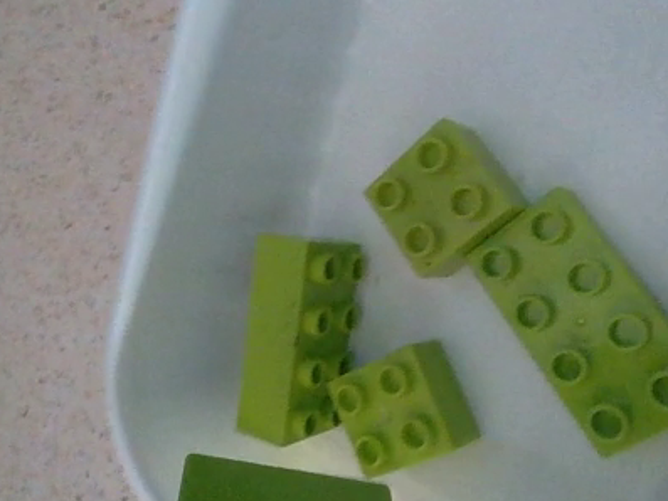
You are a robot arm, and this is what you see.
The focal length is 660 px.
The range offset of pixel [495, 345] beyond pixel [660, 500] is 25 mm.
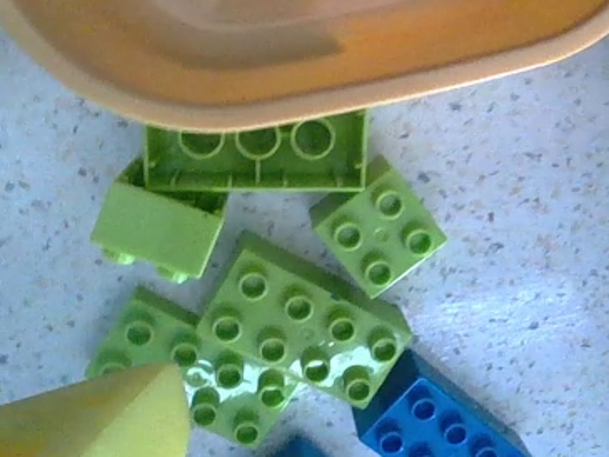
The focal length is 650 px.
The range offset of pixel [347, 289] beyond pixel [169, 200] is 36 mm.
